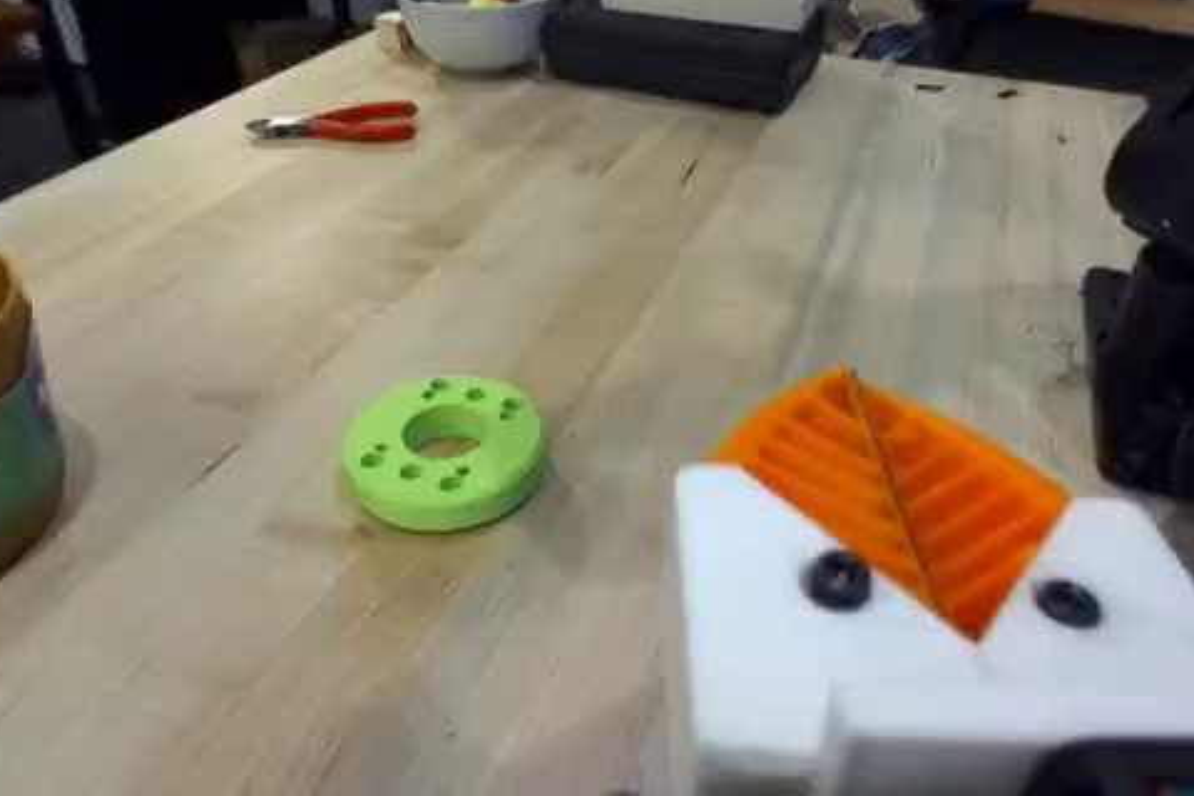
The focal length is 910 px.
<question>Find the real distance, not the image one, between the white bowl at x=471, y=38 and the bright green disc at x=426, y=493. [cm] Roughly is fine. Answer in a sentence.</question>
<answer>The real-world distance between the white bowl at x=471, y=38 and the bright green disc at x=426, y=493 is approximately 55 centimetres.</answer>
<question>Can you tell whether the bright green disc at x=426, y=493 is broader than 6.4 centimetres?</question>
<answer>Yep</answer>
<question>Looking at this photo, what's the depth of the bright green disc at x=426, y=493 (cm)? Roughly is fine. Answer in a sentence.</question>
<answer>The z-distance from the camera to the bright green disc at x=426, y=493 is 37 centimetres.</answer>
